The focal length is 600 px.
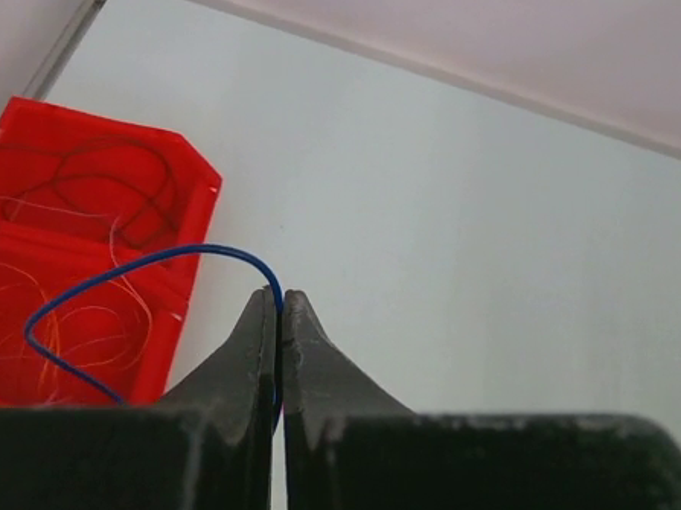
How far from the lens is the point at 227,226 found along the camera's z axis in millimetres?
534

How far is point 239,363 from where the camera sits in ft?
0.312

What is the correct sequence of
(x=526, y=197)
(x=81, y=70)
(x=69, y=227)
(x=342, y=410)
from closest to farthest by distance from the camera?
(x=342, y=410)
(x=69, y=227)
(x=81, y=70)
(x=526, y=197)

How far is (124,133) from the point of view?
18.20 inches

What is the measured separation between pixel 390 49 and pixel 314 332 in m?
0.633

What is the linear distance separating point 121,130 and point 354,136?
245 millimetres

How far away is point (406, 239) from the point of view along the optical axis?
0.573 metres

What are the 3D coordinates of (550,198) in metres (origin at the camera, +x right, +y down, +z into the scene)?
(0.218, -0.059, 0.640)

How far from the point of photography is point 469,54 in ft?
2.221

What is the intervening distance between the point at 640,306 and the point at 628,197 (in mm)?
130

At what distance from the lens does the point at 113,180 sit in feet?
1.696

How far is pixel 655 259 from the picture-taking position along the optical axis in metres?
0.638

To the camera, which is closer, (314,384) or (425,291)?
(314,384)

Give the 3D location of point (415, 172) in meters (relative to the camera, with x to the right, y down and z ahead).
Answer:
(0.075, -0.084, 0.612)

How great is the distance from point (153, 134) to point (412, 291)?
266mm

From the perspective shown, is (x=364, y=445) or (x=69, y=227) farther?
(x=69, y=227)

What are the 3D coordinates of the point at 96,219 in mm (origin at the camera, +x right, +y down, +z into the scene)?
(-213, -30, 502)

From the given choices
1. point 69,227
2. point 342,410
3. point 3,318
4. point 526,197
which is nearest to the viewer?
point 342,410

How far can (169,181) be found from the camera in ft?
1.653

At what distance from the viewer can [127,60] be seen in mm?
587

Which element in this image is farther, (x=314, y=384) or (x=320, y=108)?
(x=320, y=108)

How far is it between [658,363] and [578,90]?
0.308 meters

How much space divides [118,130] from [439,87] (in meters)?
0.370
